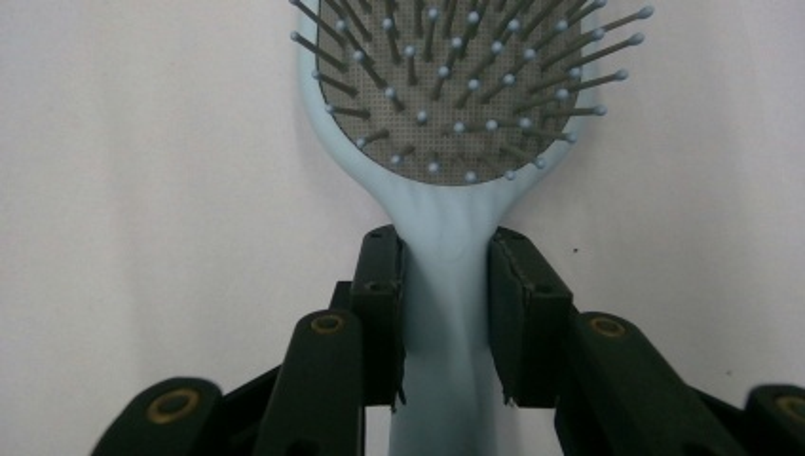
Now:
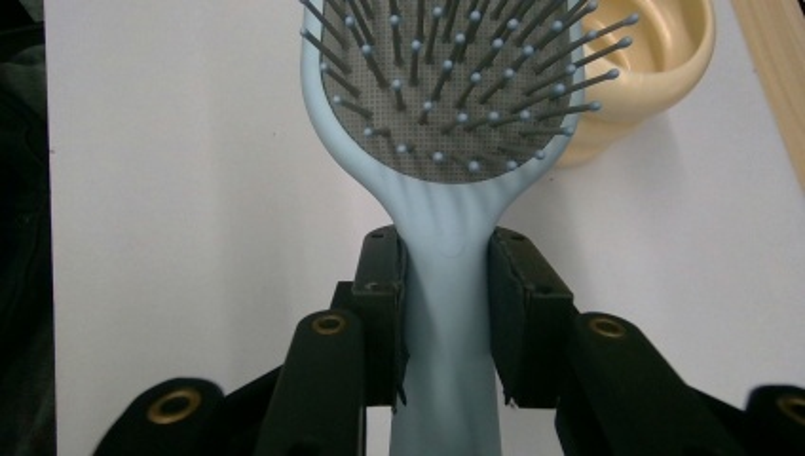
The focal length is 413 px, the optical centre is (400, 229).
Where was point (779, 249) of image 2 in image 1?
out of view
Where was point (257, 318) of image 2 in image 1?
[138, 205]
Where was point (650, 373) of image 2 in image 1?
on the gripper
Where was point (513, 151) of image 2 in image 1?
moved
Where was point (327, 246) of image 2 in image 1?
[274, 51]
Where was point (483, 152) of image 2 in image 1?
moved
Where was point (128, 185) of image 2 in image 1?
out of view
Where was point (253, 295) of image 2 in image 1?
[129, 159]
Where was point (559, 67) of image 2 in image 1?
on the gripper
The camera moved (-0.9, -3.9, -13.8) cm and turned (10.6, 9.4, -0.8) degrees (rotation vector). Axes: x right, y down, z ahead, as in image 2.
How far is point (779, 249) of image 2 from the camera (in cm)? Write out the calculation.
In image 1: out of view, so can't triangulate
Depth by eye ≈ 29.3 cm
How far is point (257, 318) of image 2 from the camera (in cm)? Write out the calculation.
In image 1: (138, 205)
Lens distortion: small
With the camera's turn undone = (138, 205) rotated by (-10.6, -9.4, 0.8) degrees = (29, 279)
Disparity in x = 29 - 257 = -228 px
Pixels from centre = 29 - 400 = -371 px
Depth = (focal length · move right - pixels from centre · move ahead) / disparity = (413 · (-0.9) - (-371) · (-13.8)) / (-228) = (-371.7 - 5119.8) / (-228) = -5491.5 / (-228) = 24.1 cm
